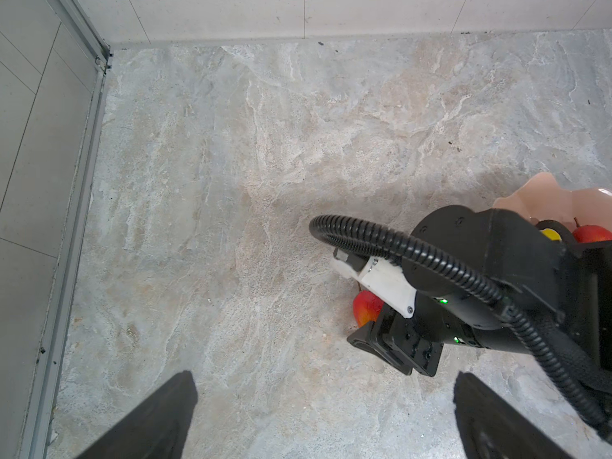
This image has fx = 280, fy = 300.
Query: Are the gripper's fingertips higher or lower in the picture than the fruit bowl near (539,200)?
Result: In the picture, the gripper's fingertips appear lower than the fruit bowl near (539,200).
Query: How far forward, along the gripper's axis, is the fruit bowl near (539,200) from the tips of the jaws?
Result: Approximately 30.9cm.
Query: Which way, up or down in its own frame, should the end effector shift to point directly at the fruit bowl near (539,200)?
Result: You'd move down.
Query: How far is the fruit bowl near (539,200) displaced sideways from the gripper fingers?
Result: 31.7cm right, roughly.
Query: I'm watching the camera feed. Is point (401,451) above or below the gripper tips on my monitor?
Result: Point (401,451) appears below the gripper tips in the picture.
